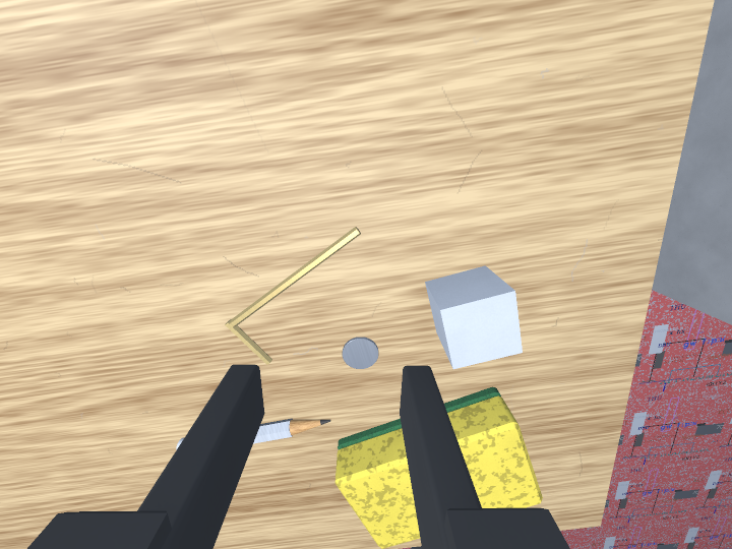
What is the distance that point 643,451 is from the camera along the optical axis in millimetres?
1174

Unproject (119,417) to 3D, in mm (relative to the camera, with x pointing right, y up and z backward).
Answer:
(-141, -82, -173)

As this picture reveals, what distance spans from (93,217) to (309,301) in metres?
0.10

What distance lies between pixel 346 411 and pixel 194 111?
0.538ft

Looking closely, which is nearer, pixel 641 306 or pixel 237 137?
pixel 237 137

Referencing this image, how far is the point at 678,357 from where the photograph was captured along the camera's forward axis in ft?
3.34

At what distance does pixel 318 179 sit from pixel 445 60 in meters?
0.07

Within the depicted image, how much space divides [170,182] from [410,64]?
0.11 meters

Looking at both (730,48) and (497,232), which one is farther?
(730,48)

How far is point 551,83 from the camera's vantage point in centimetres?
11.8

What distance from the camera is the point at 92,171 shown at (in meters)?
0.13

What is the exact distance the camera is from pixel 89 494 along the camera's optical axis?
19.5 centimetres

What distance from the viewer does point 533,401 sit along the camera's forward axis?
0.574 ft

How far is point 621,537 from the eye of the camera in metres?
1.37

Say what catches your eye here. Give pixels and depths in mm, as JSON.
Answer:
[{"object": "hex key", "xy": [281, 289], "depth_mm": 142}, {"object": "block", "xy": [475, 316], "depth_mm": 120}, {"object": "sponge", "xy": [386, 473], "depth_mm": 154}, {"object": "coin", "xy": [360, 353], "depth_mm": 158}]

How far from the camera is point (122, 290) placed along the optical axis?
145 mm

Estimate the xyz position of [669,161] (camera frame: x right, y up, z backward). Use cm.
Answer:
(13.0, 4.9, -12.9)

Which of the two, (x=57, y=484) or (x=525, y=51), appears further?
(x=57, y=484)
